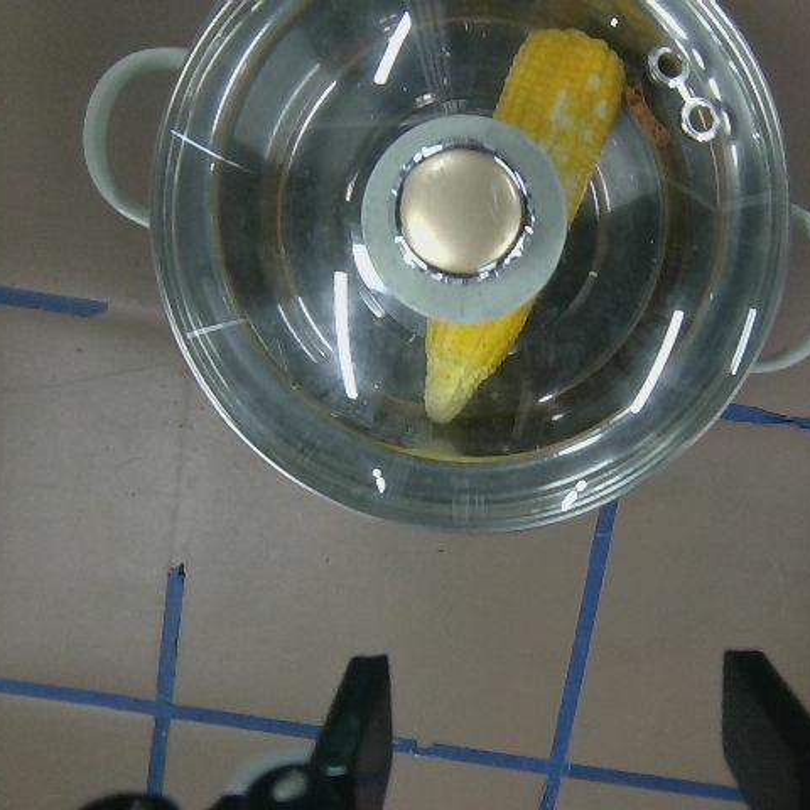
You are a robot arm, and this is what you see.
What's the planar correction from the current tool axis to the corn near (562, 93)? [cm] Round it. 2 to the right; 17 up
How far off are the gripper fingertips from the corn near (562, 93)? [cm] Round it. 25
